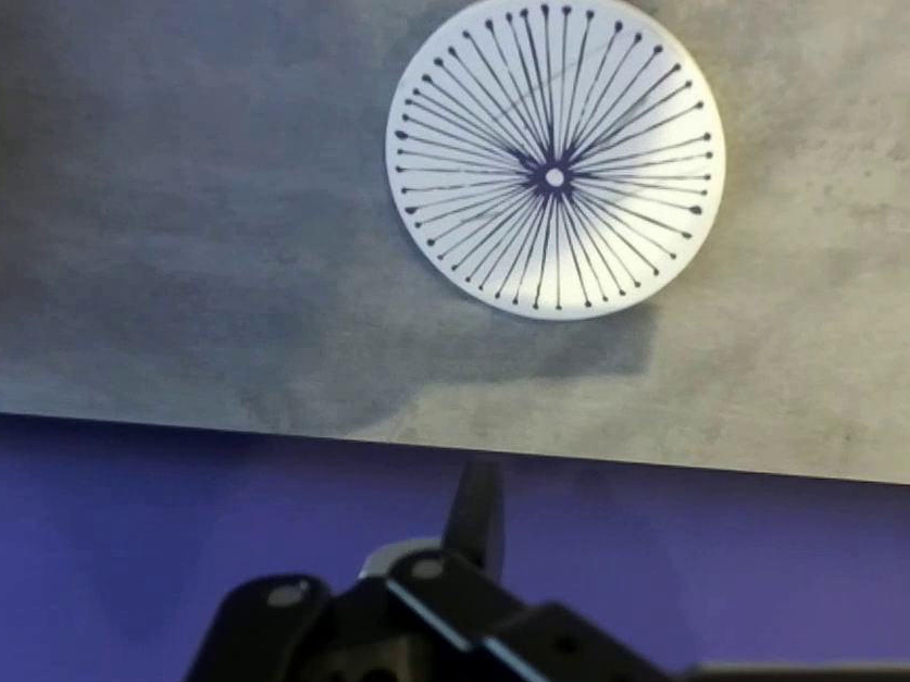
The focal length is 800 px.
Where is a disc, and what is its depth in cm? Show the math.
Location: (553, 239)
Endpoints: (385, 160), (725, 160)
Apparent size = 725 - 385 = 340 px
Actual size ≈ 10.4 cm
Depth = focal length · actual size / apparent size = 800 · 10.4 / 340 = 24.5 cm
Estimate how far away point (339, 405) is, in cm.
32.1
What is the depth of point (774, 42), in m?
0.224
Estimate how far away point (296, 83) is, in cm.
24.1
